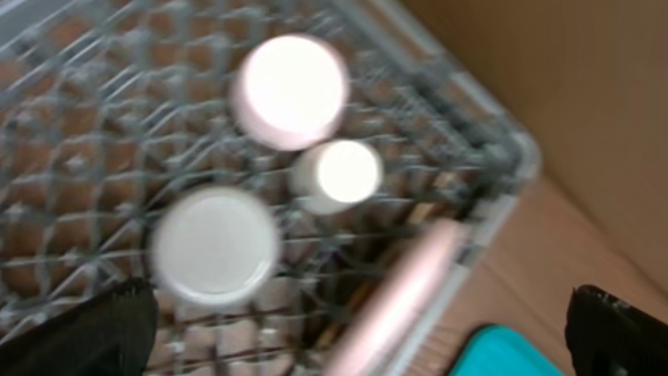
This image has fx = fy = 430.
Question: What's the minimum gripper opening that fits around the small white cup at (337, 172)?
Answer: 6.1 centimeters

